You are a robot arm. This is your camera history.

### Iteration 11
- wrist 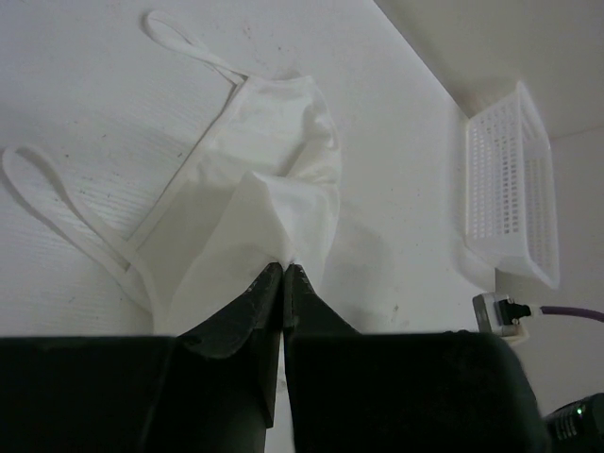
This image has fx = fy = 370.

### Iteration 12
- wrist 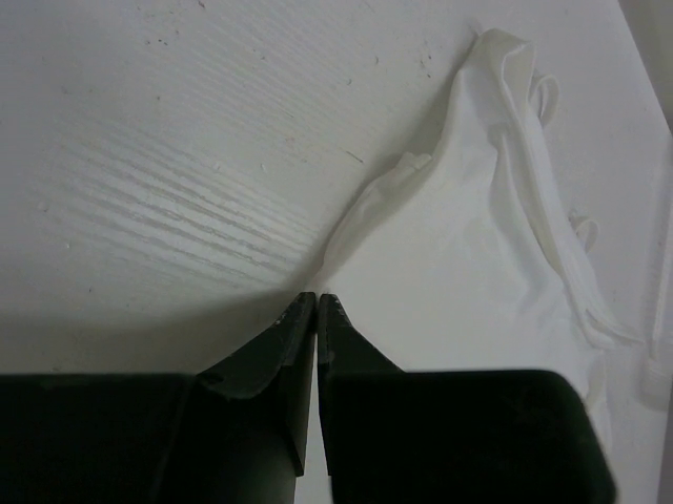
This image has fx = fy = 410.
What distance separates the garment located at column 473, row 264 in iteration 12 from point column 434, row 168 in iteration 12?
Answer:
59mm.
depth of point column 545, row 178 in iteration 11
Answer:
782mm.
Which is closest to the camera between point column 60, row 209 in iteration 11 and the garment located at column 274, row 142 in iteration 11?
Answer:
Point column 60, row 209 in iteration 11.
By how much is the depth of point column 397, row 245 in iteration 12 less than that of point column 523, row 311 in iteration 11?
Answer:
136mm.
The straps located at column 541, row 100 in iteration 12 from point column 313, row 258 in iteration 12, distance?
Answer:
213mm.
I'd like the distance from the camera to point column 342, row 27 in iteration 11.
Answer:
459mm.
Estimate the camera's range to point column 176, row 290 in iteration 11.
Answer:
271mm.
